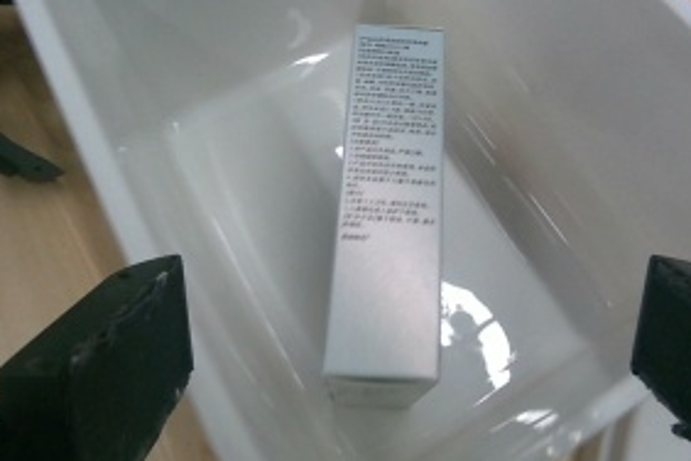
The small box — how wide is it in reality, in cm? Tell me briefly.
The estimated width of the small box is 3.3 cm.
